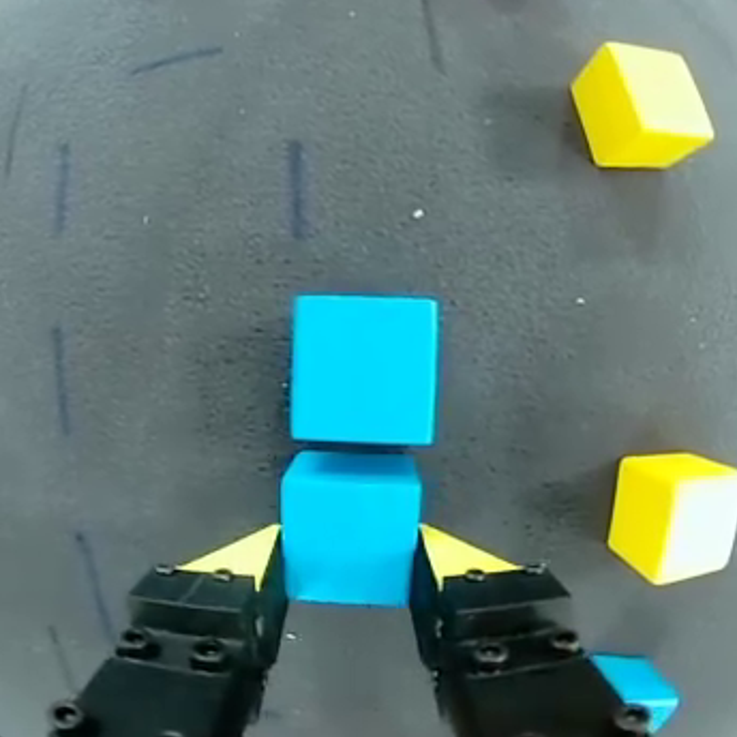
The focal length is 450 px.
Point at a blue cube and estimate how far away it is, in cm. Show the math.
Location: (350, 528)
Edge pixels: (281, 525), (416, 531)
Apparent size = √((416 - 281)² + (531 - 525)²) = 135 px
Physical size ≈ 3.0 cm
Distance = focal length · physical size / apparent size = 450 · 3.0 / 135 = 10.0 cm
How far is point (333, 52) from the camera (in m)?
0.12
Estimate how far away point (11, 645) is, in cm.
13.1
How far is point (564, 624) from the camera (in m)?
0.07
